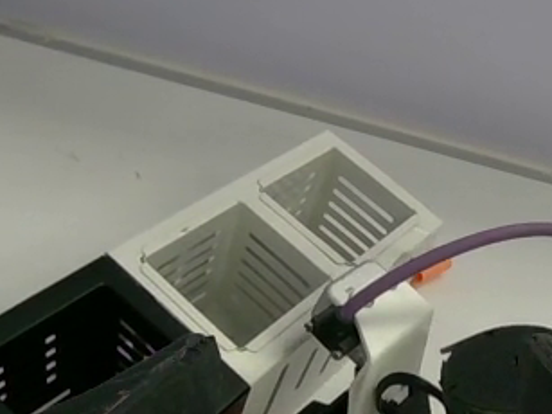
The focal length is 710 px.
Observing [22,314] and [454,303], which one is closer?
[22,314]

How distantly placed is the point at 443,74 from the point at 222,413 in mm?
489

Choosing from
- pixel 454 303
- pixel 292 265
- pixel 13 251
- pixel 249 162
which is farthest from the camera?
pixel 249 162

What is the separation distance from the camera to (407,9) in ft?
2.21

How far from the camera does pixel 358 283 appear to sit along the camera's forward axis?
0.34 metres

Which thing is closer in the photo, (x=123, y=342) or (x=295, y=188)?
(x=123, y=342)

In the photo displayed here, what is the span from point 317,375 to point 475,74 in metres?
0.39

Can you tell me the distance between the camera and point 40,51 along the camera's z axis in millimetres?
694

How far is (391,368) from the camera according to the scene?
0.33m

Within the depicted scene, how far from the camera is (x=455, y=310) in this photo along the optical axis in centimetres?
58.0

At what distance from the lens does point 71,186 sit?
585 mm

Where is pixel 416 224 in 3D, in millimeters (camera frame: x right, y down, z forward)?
(91, 11, 451)

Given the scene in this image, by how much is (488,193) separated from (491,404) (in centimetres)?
47.8

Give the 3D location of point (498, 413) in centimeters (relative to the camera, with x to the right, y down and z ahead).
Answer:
(8.3, 7.7, 24.8)

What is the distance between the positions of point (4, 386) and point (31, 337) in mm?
31

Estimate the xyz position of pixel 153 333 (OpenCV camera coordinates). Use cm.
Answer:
(-6.0, 6.4, 36.0)

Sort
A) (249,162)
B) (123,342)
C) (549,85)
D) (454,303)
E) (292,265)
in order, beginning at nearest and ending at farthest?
(123,342), (292,265), (454,303), (249,162), (549,85)

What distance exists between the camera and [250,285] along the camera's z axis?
0.47 metres

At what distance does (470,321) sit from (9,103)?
1.396 feet

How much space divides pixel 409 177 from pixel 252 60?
19.7 centimetres

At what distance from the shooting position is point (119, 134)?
2.097 feet

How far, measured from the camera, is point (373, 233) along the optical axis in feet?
1.60

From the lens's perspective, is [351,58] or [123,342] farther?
[351,58]
